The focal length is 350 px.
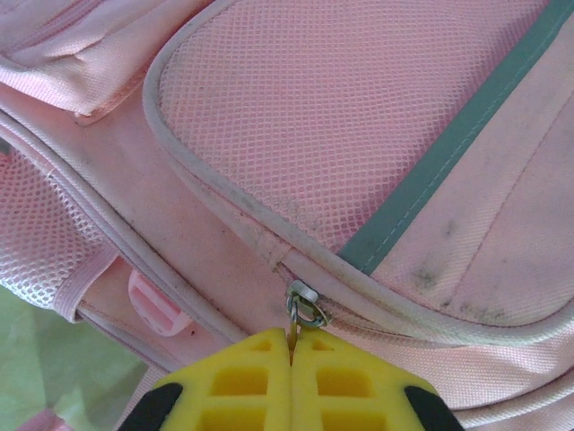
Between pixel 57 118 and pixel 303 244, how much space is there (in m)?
0.110

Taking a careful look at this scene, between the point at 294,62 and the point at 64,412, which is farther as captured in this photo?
the point at 64,412

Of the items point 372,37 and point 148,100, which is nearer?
point 148,100

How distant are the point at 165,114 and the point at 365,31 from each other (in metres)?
0.079

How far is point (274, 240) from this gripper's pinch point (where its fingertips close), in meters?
0.023

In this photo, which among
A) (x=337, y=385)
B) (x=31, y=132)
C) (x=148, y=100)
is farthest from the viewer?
(x=31, y=132)

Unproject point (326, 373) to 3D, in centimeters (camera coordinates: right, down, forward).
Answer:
(0.8, 3.2, 7.1)

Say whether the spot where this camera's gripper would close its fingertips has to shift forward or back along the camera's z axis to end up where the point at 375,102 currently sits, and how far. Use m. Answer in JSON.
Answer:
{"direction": "forward", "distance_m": 0.023}

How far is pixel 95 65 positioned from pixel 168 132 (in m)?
0.051

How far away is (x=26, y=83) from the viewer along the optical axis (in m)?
0.121

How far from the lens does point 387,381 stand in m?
0.065

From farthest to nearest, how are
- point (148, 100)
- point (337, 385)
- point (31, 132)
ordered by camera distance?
point (31, 132) > point (148, 100) > point (337, 385)

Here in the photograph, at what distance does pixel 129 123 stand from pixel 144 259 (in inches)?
2.09

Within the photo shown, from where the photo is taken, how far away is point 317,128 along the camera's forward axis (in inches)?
4.44

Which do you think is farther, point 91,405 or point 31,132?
point 91,405

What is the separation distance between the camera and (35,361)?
186mm

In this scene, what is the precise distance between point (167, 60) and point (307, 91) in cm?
4.7

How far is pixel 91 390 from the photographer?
0.185 m

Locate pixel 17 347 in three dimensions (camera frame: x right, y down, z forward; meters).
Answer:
(-0.144, 0.071, 0.187)

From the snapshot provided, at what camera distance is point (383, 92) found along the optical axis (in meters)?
0.121

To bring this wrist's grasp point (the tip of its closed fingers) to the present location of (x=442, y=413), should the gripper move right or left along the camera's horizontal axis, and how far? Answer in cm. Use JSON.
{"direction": "right", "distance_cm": 2.4}

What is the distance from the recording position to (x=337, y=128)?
11.3 cm

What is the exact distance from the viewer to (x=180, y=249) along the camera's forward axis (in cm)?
12.1

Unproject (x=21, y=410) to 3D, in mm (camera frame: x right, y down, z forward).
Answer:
(-137, 101, 180)

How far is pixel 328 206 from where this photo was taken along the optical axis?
0.337 feet

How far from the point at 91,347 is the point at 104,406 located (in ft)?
0.101

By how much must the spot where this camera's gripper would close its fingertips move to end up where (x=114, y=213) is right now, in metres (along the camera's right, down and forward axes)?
(-0.062, -0.030, 0.028)
